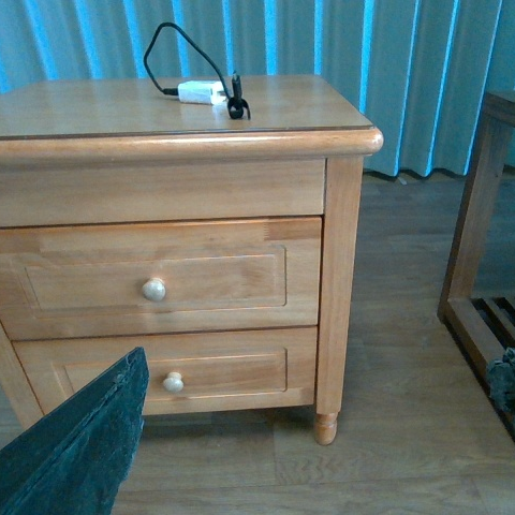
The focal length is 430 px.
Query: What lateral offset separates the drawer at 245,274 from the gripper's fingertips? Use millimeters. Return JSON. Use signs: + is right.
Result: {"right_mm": -49}
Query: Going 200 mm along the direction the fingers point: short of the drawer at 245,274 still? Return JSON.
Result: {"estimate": true}
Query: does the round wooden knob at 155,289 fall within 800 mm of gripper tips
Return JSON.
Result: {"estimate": true}
